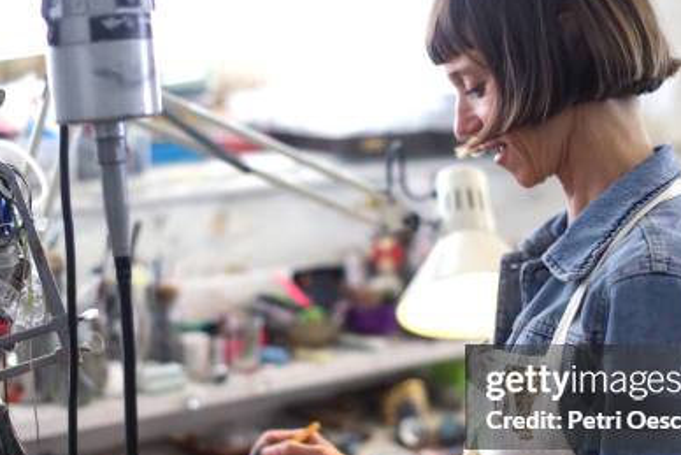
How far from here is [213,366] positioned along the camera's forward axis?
2068mm

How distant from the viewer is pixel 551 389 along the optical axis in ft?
3.58

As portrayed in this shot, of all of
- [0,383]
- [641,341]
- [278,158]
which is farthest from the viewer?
[278,158]

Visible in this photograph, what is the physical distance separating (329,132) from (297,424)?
65cm

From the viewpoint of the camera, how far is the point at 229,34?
8.16 feet

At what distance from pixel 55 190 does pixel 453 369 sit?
39.0 inches

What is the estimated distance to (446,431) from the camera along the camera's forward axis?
7.09ft

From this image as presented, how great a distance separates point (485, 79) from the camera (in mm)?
1098

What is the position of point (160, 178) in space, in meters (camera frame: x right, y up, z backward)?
(-0.34, 0.09, -2.28)

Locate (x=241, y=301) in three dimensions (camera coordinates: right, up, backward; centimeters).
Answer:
(-19, -14, -228)

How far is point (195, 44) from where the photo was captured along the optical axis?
7.94 ft

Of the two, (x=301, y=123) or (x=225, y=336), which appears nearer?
(x=225, y=336)

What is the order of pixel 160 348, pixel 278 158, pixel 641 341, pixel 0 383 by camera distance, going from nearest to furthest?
pixel 641 341, pixel 0 383, pixel 160 348, pixel 278 158

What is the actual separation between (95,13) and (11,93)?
49.0 inches

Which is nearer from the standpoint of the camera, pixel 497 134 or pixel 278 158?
pixel 497 134

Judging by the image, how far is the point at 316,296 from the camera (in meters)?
2.38

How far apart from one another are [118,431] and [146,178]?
0.53 metres

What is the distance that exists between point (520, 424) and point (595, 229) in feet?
0.67

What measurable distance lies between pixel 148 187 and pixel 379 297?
51 centimetres

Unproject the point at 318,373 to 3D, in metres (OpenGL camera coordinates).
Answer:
(-0.04, -0.26, -2.11)

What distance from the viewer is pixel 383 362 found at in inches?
87.0

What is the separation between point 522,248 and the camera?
1.28 meters

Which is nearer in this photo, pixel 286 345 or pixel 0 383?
pixel 0 383
